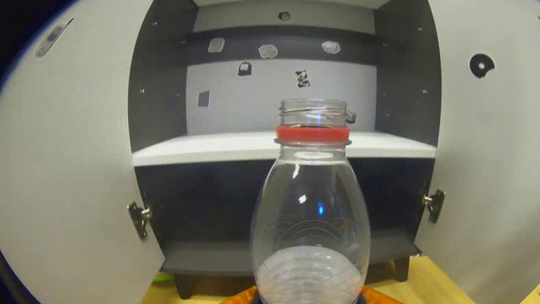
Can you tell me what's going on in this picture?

A clear plastic bottle with a red ring around its neck stands in front of an open cabinet with white doors, a white shelf and small stickers on its back panel.

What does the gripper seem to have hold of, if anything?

A clear plastic bottle

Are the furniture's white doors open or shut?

Wide open

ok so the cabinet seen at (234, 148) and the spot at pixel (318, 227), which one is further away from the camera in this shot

cabinet seen at (234, 148)

